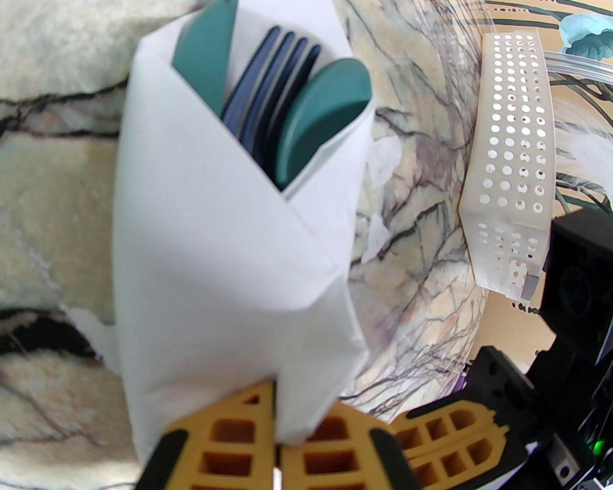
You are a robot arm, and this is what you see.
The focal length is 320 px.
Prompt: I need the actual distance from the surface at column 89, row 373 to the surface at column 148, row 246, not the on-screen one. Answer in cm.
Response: 3.9

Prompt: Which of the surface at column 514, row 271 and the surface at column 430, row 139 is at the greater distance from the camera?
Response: surface at column 514, row 271

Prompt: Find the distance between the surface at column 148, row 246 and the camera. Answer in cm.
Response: 5.7

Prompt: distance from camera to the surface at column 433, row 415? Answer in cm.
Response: 9.9

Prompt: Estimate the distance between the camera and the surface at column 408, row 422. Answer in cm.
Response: 10.0

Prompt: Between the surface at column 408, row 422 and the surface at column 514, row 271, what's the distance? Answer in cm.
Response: 21.5

